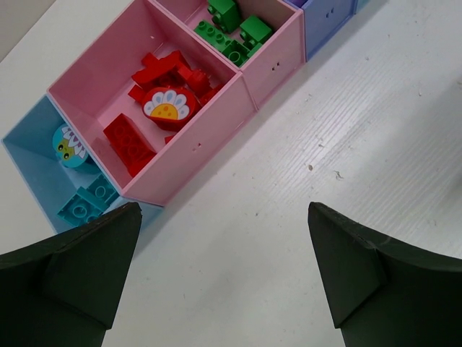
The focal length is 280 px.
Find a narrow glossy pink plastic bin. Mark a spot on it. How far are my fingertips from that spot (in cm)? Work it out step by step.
Where the fingertips would meet: pixel (222, 208), depth ≈ 14.9 cm
Narrow glossy pink plastic bin: pixel (90, 97), depth ≈ 33.7 cm
Ahead = object depth − fingertip depth = 33.7 − 14.9 = 18.8 cm
Right of the fingertips ≈ -16.6 cm
Down from the fingertips ≈ -11.3 cm
Distance = √(ahead² + right² + down²) = √(18.8² + (-16.6)² + (-11.3)²) = 27.5 cm
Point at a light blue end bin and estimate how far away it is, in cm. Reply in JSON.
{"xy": [53, 183], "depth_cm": 31.3}
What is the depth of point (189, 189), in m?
0.309
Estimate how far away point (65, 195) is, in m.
0.313
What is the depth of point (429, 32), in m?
0.279
